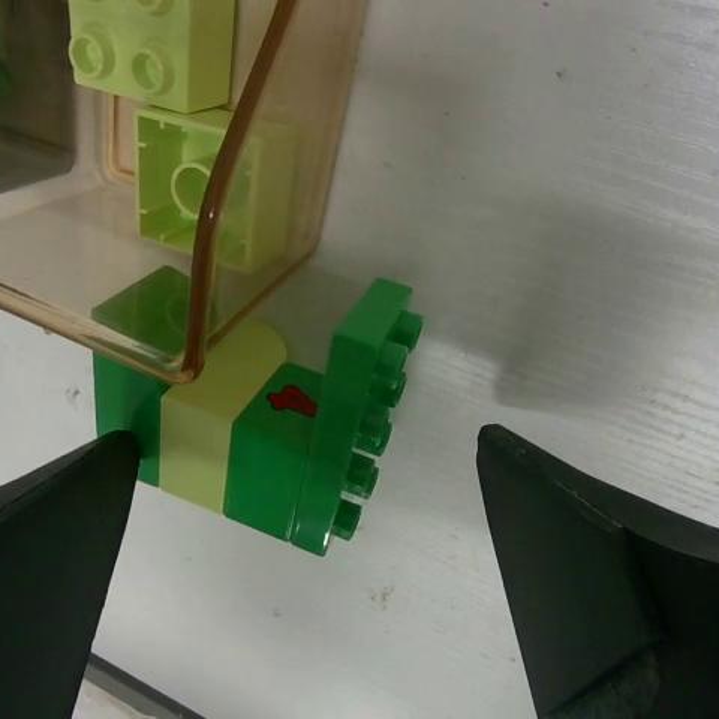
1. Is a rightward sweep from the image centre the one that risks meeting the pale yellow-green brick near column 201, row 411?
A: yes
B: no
B
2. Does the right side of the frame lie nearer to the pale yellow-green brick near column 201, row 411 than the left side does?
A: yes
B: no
B
